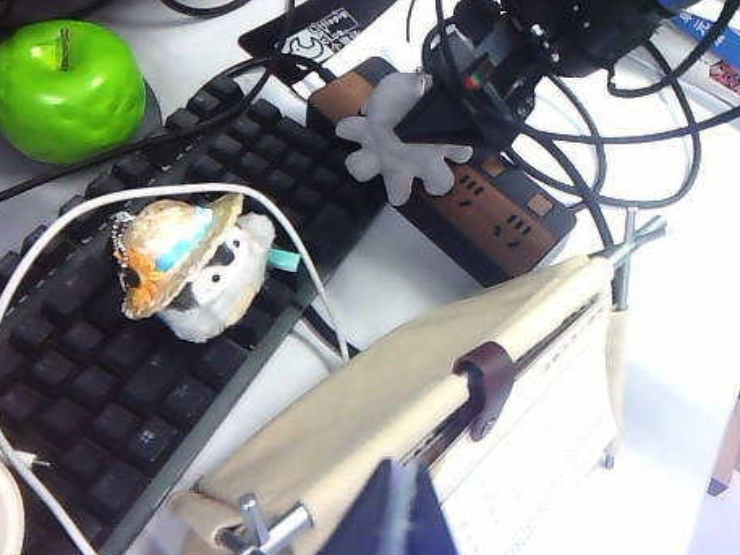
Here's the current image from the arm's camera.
Query: Quick one: fingertip distance to the black keyboard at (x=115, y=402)? Tell me briefly.
Result: Approximately 30.5 cm.
Query: How far ahead, along the approach direction, is the green apple from the gripper fingers? Tell me briefly.
Result: Estimated 30.0 cm.
Query: What is the lateral distance, with direction, from the gripper tips to the green apple? Tell me briefly.
Result: It comes to 21.2 cm to the left.
